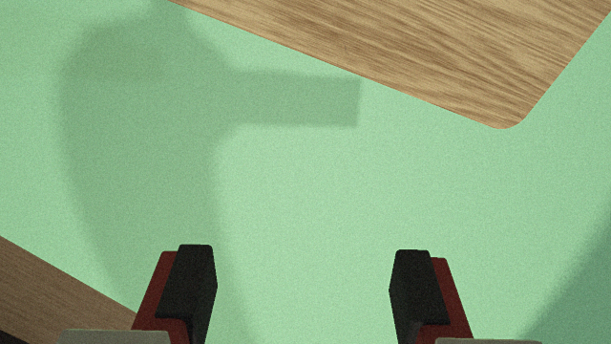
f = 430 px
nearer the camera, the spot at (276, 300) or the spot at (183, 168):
the spot at (183, 168)
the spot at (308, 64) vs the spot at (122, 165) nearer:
the spot at (308, 64)
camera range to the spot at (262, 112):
21.4 cm
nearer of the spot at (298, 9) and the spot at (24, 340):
the spot at (298, 9)
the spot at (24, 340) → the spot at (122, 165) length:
182.5 cm
